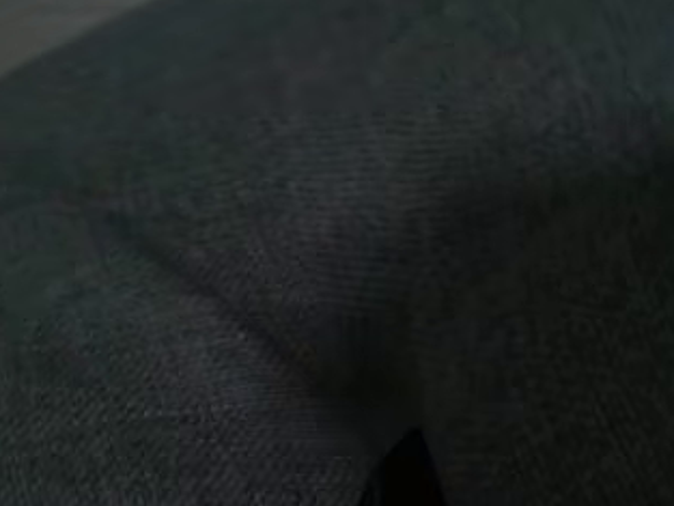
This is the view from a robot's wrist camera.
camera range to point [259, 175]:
0.11 m
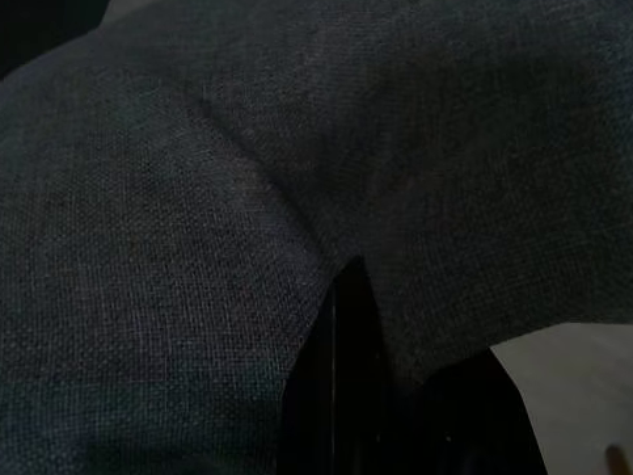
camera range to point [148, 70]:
0.12 m
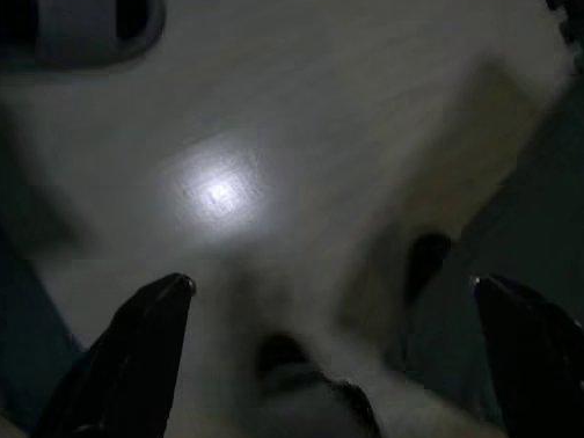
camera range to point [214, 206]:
0.66 m
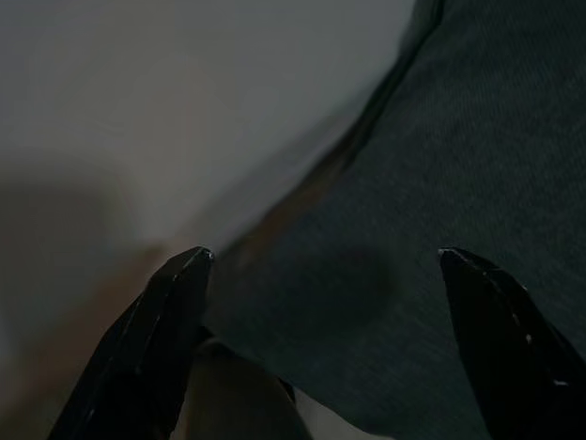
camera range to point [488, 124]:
0.15 m
